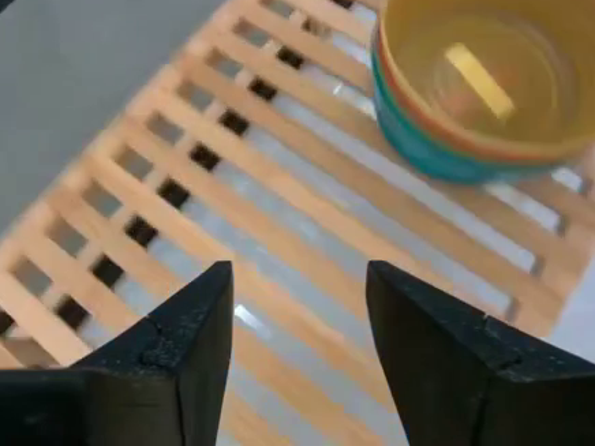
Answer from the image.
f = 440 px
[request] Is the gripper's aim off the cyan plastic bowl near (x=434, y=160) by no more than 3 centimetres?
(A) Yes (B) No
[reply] (B) No
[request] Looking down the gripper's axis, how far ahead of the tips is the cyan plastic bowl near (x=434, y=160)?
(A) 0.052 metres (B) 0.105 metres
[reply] (B) 0.105 metres
